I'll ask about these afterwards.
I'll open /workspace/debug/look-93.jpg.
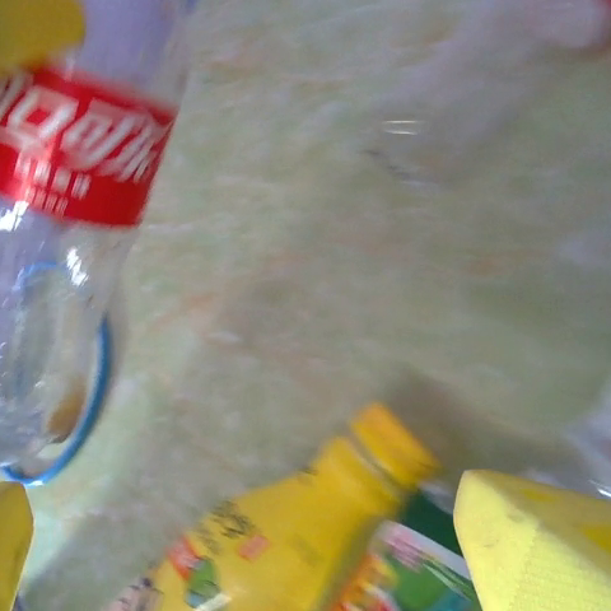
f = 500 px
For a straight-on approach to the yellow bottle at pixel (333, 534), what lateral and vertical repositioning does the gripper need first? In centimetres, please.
right 4.3, down 11.5
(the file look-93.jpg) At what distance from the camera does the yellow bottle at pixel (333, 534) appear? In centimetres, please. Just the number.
22.2
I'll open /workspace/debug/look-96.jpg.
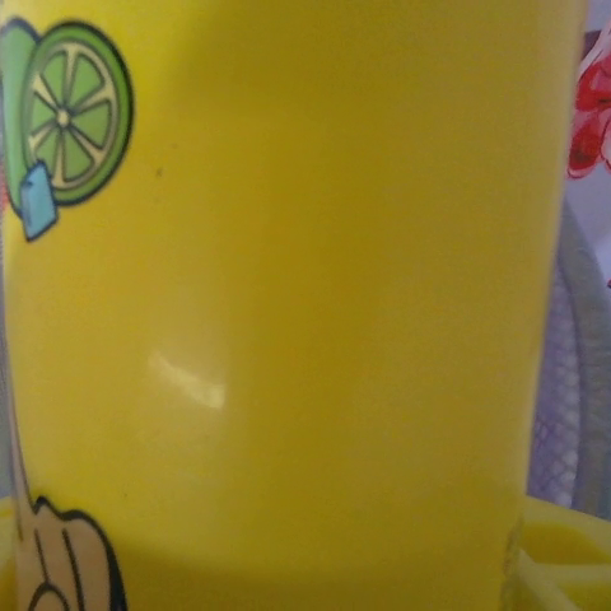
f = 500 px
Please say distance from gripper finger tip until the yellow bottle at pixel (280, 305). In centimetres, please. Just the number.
5.8
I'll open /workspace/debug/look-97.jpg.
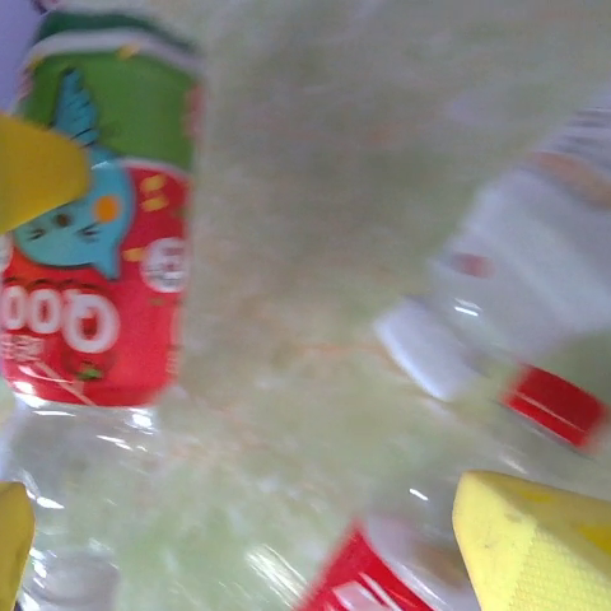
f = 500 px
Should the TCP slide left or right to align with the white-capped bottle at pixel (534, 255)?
right
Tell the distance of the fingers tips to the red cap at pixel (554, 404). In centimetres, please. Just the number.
12.5
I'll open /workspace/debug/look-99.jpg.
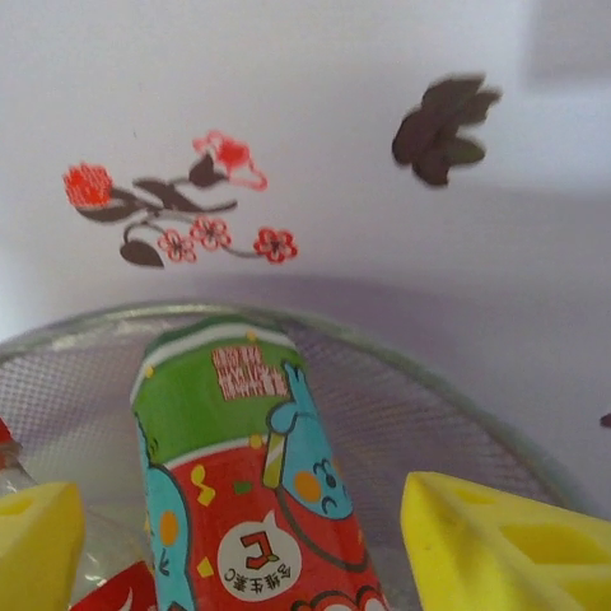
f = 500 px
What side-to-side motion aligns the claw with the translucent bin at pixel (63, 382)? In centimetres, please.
left 7.2
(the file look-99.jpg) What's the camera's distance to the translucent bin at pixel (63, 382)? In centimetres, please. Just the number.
20.7
